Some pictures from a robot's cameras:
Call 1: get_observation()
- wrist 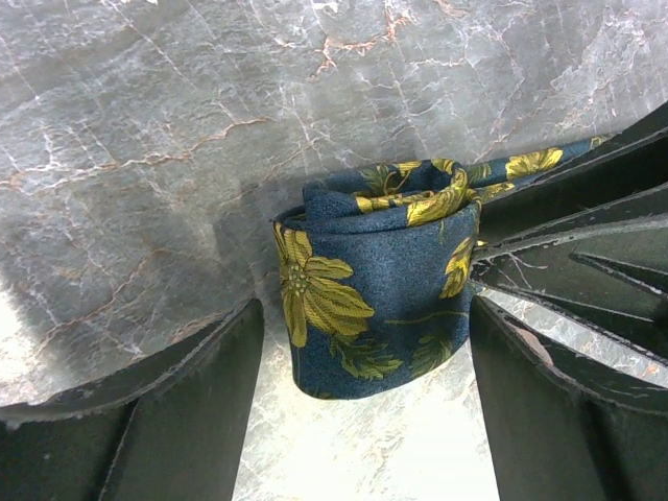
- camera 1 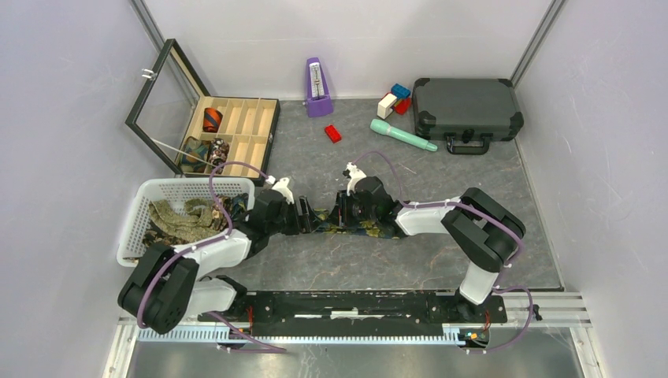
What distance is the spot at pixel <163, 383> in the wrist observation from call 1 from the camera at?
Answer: The scene depth at the spot at pixel <163, 383> in the wrist observation from call 1 is 8.3cm.
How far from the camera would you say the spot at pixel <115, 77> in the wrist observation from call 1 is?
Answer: The spot at pixel <115, 77> in the wrist observation from call 1 has a depth from the camera of 13.3cm.
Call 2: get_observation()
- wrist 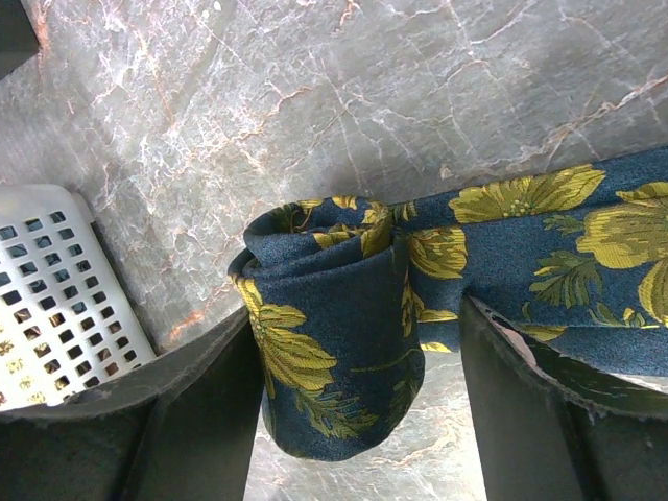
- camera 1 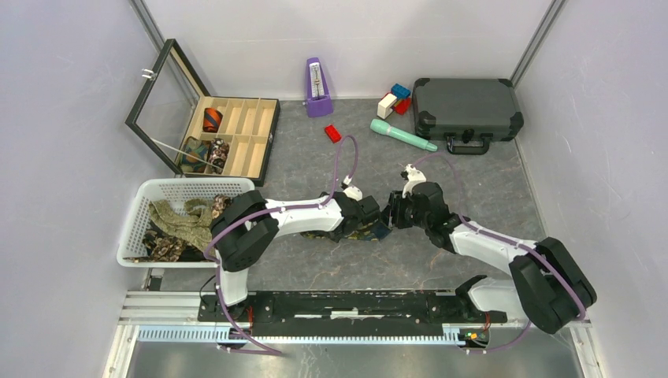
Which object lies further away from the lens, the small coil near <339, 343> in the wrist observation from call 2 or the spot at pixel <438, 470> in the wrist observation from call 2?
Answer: Of the small coil near <339, 343> in the wrist observation from call 2 and the spot at pixel <438, 470> in the wrist observation from call 2, the one with the larger depth is the spot at pixel <438, 470> in the wrist observation from call 2.
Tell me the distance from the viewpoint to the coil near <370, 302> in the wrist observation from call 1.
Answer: The coil near <370, 302> in the wrist observation from call 1 is at a depth of 12.5cm.
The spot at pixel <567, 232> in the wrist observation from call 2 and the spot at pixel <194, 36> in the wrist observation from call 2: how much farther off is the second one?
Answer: Depth-wise, the spot at pixel <194, 36> in the wrist observation from call 2 exceeds the spot at pixel <567, 232> in the wrist observation from call 2 by 6.6cm.
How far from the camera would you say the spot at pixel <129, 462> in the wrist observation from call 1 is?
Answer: The z-distance from the camera to the spot at pixel <129, 462> in the wrist observation from call 1 is 6.9cm.
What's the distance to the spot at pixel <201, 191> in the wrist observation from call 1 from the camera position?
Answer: The camera is separated from the spot at pixel <201, 191> in the wrist observation from call 1 by 14.7cm.
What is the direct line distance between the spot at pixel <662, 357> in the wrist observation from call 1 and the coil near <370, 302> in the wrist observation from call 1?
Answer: Measured point to point, the spot at pixel <662, 357> in the wrist observation from call 1 and the coil near <370, 302> in the wrist observation from call 1 are 10.0cm apart.
